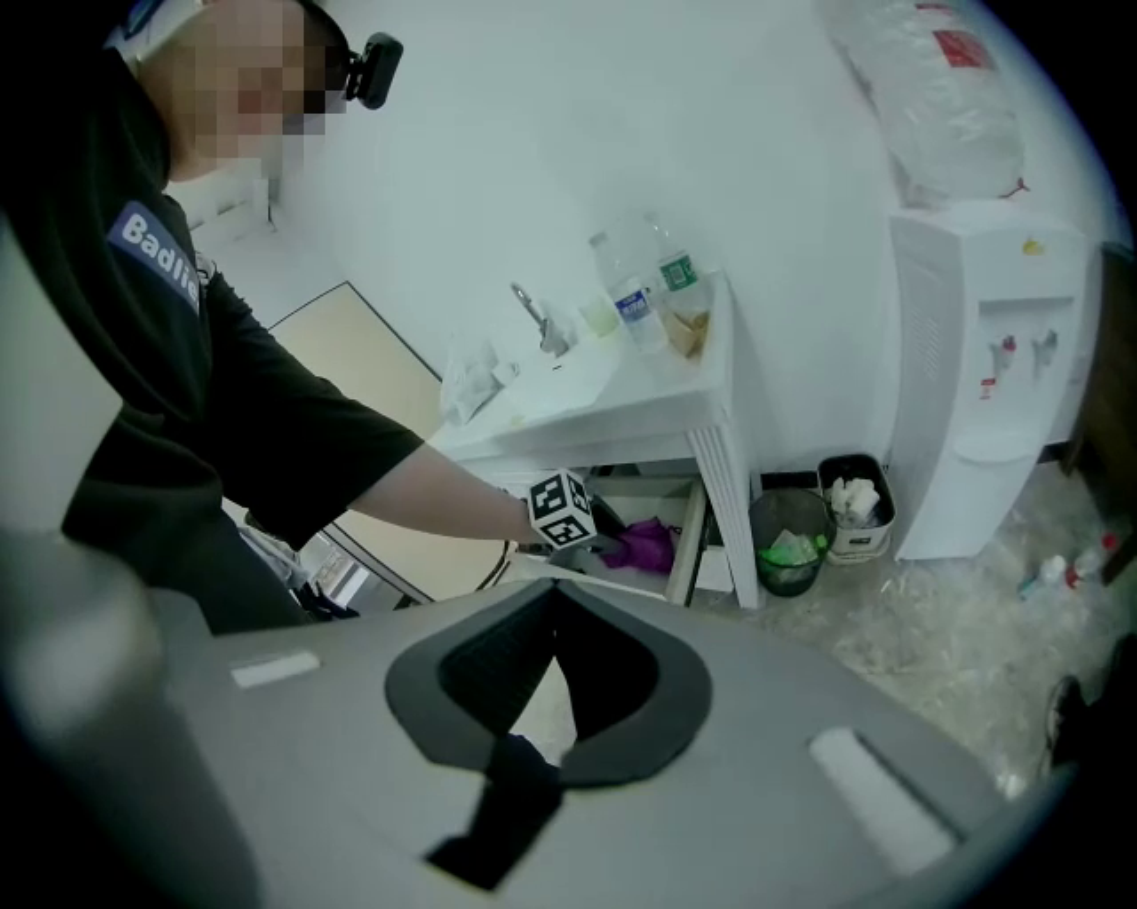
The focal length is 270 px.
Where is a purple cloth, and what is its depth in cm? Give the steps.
Position in the image: (649, 547)
Edge pixels: (638, 522), (638, 567)
Apparent size = 567 − 522 = 45 px
Real size ≈ 7.8 cm
Depth = focal length × real size / apparent size = 270 × 7.8 / 45 = 46.8 cm
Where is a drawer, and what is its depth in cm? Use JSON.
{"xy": [677, 499], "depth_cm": 49.9}
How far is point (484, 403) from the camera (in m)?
0.99
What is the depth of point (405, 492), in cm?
28.6
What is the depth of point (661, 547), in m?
0.42
